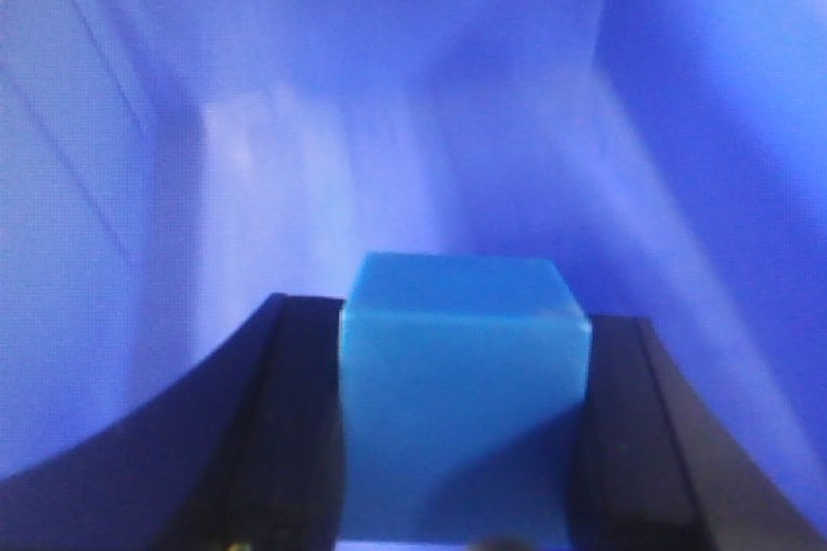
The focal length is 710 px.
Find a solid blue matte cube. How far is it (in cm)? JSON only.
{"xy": [465, 350], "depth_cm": 9.2}
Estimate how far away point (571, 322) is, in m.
0.093
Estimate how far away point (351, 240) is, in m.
0.397
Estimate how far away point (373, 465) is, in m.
0.098
